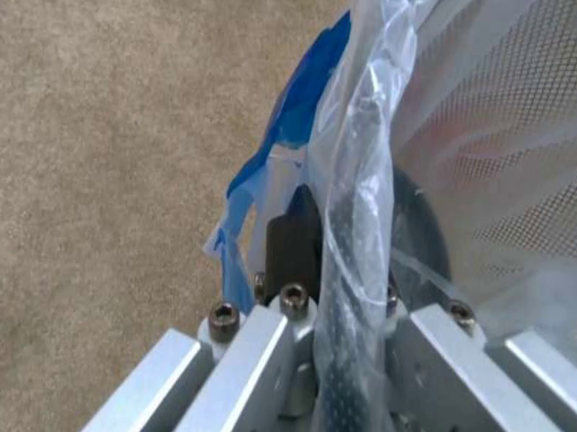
The camera sees the spot at (23, 62) at a depth of 40 cm.
The camera is separated from the spot at (322, 20) by 57 cm.
The difference in camera distance, the spot at (241, 107) minus the spot at (42, 227), is 11 cm.
The spot at (26, 310) has a depth from the camera of 35 cm.
The spot at (1, 105) lies at roughly 38 cm from the camera.
The spot at (195, 256) lies at roughly 42 cm from the camera.
